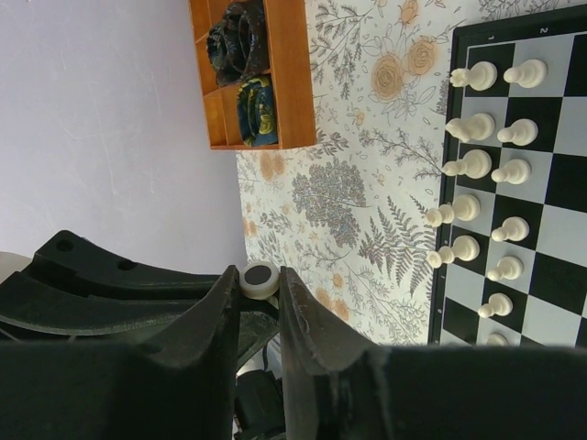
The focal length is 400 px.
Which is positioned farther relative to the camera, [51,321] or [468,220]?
[468,220]

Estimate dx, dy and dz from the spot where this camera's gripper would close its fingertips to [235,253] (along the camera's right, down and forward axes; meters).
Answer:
(-0.106, 0.047, 0.643)

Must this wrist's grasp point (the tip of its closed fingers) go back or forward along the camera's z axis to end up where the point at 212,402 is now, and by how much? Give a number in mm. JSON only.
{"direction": "back", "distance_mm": 91}

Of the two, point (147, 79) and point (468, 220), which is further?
point (147, 79)

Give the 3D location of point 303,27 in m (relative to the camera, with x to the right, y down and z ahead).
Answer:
(0.010, -0.215, 0.447)

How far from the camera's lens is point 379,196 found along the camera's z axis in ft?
1.33

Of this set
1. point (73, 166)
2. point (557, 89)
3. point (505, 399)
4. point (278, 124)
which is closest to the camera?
point (505, 399)

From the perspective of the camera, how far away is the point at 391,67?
357mm

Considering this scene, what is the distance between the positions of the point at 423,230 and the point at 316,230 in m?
0.18

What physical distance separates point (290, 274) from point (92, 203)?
1.986 feet

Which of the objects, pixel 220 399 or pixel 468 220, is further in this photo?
pixel 468 220

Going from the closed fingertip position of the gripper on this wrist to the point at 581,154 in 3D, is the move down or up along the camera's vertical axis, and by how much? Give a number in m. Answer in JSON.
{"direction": "up", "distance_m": 0.056}

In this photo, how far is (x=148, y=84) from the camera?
2.082 feet

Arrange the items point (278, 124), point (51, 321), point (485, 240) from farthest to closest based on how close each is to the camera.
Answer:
point (278, 124) > point (485, 240) > point (51, 321)

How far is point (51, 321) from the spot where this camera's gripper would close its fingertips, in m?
0.09

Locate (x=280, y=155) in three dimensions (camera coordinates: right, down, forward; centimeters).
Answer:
(-2.0, -9.1, 56.3)

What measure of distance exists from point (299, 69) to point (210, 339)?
42.3 centimetres

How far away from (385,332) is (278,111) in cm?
27.2

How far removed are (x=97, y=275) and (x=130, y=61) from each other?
54.9cm

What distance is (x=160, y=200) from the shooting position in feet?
2.26

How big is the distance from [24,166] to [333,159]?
0.47 metres

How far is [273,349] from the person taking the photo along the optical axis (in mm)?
702

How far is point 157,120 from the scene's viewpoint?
0.66m

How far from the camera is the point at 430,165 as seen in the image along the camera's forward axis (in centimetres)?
34.4

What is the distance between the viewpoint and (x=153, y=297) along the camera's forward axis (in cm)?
16.6

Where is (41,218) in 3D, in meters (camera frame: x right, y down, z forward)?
(-0.400, -0.002, 0.598)

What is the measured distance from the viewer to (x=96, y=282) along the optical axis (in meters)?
0.17
